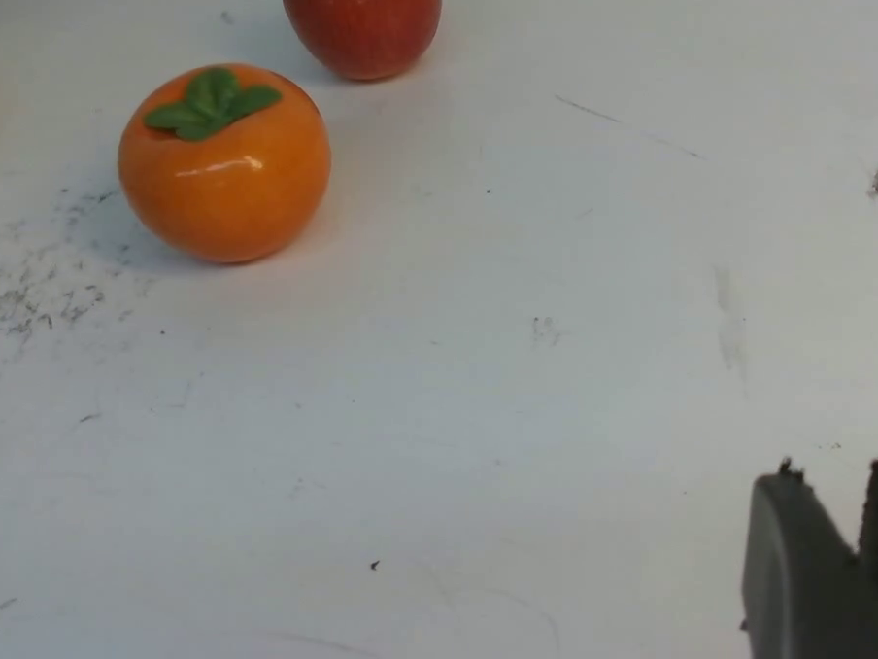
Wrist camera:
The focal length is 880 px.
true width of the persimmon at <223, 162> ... 0.08 m
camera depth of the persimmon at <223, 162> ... 0.33 m
